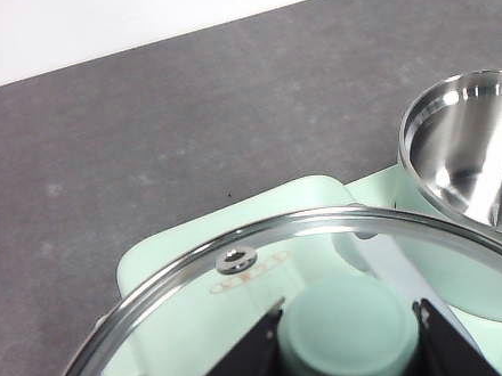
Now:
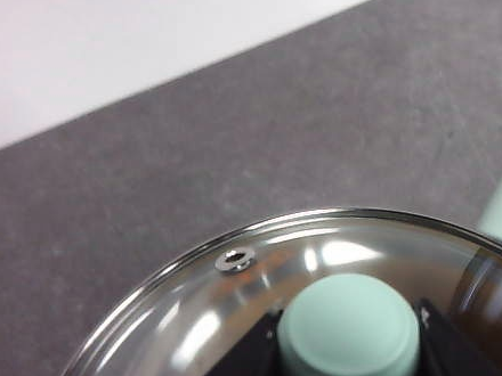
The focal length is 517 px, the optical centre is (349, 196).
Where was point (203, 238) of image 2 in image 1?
[388, 96]
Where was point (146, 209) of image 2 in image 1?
[351, 71]
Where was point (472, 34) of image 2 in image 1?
out of view
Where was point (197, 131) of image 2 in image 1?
[385, 24]
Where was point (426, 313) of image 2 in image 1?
on the gripper
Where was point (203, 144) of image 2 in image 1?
[389, 34]
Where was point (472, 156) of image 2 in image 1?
out of view
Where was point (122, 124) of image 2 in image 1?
[332, 11]
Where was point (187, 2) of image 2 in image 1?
out of view
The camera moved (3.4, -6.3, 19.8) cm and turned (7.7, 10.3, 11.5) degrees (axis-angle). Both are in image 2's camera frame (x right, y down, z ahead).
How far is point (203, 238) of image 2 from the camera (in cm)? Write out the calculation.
In image 1: (388, 96)
Lens distortion: small
With the camera's turn undone = (388, 96) rotated by (-7.7, -10.3, -11.5) degrees = (282, 170)
Parallax in x = 282 − 203 = 79 px
Pixels from centre = 282 − 349 = -67 px
Depth = (focal length × move right − pixels from centre × move ahead) / parallax = (517 × 3.4 − (-67) × 19.8) / 79 = (1757.8 − (-1326.6)) / 79 = 3084.4 / 79 = 39.0 cm
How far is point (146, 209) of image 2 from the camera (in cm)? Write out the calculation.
In image 1: (351, 71)
Lens distortion: small
With the camera's turn undone = (351, 71) rotated by (-7.7, -10.3, -11.5) degrees = (240, 152)
Parallax in x = 240 − 146 = 94 px
Pixels from centre = 240 − 349 = -109 px
Depth = (focal length × move right − pixels from centre × move ahead) / parallax = (517 × 3.4 − (-109) × 19.8) / 94 = (1757.8 − (-2158.2)) / 94 = 3916 / 94 = 41.7 cm
